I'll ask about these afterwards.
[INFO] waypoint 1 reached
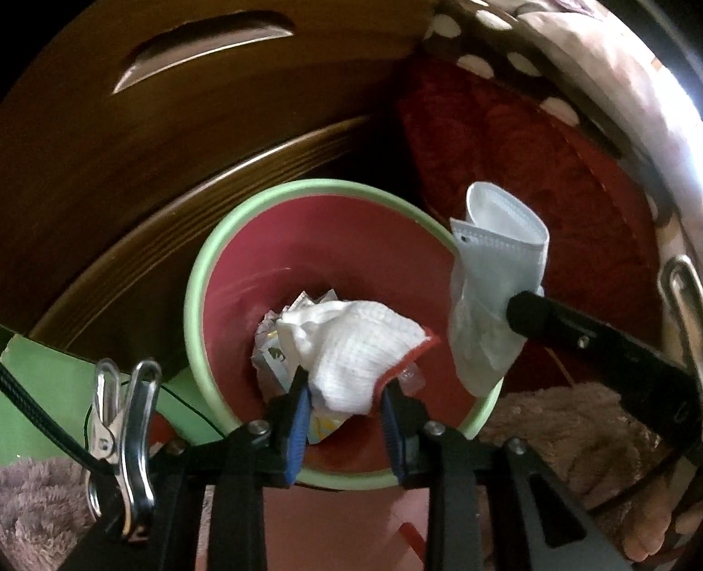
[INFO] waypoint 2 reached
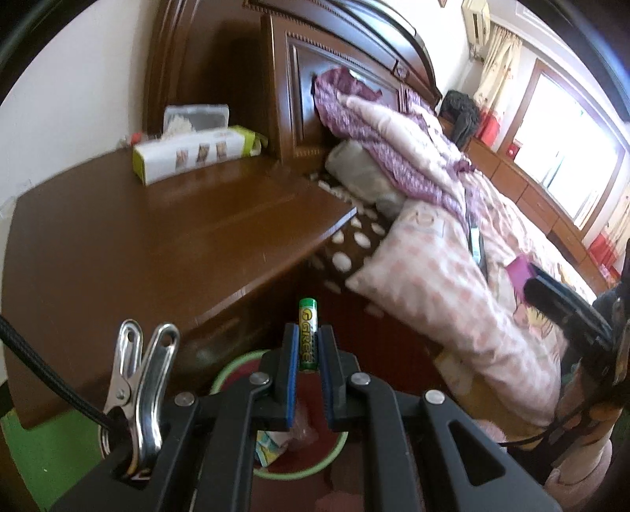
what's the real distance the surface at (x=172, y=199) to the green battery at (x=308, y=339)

~23.4 cm

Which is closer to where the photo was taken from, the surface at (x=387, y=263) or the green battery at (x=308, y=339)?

The green battery at (x=308, y=339)

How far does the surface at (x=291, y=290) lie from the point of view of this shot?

~41.6 cm

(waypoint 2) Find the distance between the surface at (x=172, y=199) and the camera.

~24.4 cm

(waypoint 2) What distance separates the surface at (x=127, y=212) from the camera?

~21.0 cm

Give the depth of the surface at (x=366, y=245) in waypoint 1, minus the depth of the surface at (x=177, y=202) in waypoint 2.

5.2 cm

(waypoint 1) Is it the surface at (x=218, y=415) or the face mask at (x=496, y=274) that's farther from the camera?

The surface at (x=218, y=415)

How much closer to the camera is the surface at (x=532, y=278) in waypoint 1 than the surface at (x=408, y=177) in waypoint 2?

32.3 cm

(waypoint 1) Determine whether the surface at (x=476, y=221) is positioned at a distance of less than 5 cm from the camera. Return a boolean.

False

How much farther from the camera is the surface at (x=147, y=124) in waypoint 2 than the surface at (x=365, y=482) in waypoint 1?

16.5 cm

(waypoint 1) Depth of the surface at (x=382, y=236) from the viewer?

~27.8 cm

